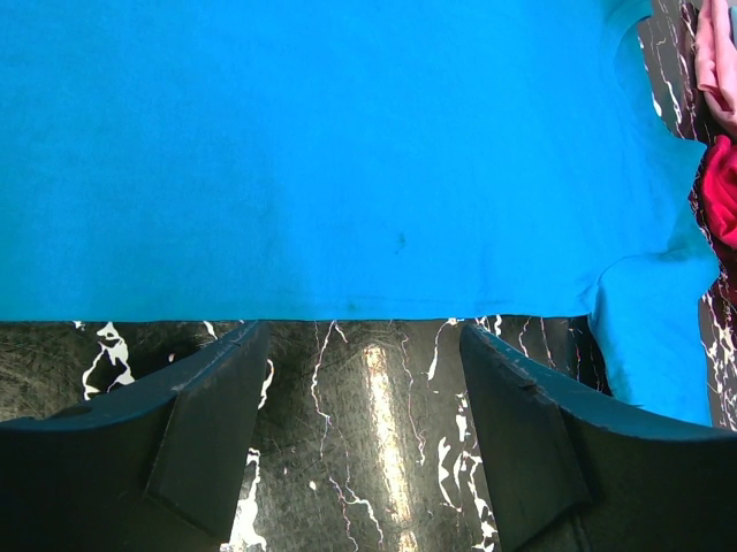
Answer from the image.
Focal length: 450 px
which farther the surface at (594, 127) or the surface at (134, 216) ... surface at (594, 127)
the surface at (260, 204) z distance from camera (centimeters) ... 22
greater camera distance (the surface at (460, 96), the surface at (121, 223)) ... surface at (460, 96)
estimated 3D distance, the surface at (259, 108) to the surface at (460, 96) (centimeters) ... 15
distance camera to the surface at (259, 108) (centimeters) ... 23
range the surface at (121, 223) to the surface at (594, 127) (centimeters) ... 38
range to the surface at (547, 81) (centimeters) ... 37
